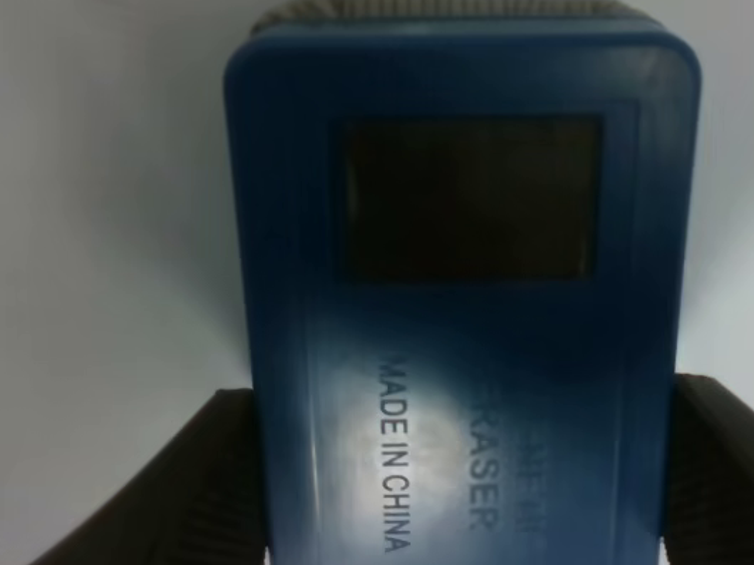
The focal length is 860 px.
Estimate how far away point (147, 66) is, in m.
0.112
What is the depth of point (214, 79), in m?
0.114
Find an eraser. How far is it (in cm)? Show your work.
Location: (462, 250)
Endpoints: (245, 284), (680, 284)
Size in the image = 680 − 245 = 435 px
True size ≈ 5.0 cm
Depth = focal length × true size / size in the image = 860 × 5.0 / 435 = 9.9 cm
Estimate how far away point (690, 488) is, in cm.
10.6
